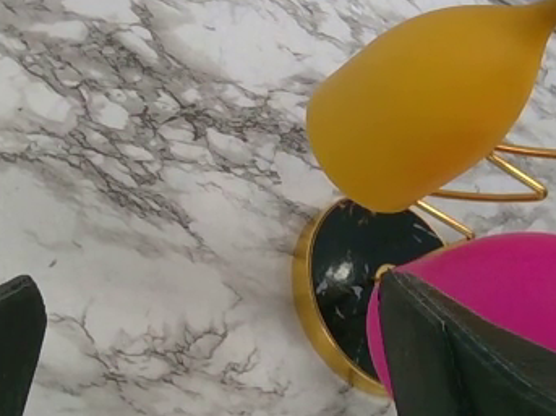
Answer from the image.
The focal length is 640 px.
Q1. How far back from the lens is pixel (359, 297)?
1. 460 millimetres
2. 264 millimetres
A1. 1

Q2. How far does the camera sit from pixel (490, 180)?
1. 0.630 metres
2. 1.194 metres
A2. 1

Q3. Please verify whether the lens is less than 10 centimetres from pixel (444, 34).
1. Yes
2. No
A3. 2

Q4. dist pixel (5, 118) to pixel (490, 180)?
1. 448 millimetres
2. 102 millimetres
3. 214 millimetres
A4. 1

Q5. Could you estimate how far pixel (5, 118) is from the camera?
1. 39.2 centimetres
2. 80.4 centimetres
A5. 1

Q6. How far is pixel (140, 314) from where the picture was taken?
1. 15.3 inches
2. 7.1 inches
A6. 1

